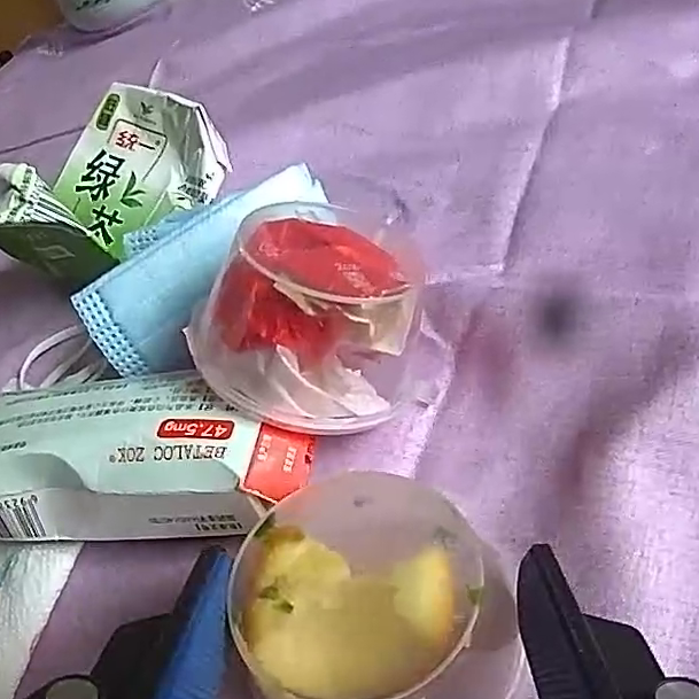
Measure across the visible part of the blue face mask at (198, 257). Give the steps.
True size ≈ 6.8 cm
Edges: (106, 358), (273, 176)
Size in the image = √((273 - 106)² + (358 - 176)²) = 247 px
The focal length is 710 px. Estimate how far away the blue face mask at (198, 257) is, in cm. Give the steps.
Depth = focal length × true size / size in the image = 710 × 6.8 / 247 = 19.5 cm
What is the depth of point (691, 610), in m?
0.116
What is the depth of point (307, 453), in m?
0.155
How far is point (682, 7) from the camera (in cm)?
25.4
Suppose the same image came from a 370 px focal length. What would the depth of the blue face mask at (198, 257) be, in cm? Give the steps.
Depth = focal length × true size / size in the image = 370 × 6.8 / 247 = 10.2 cm
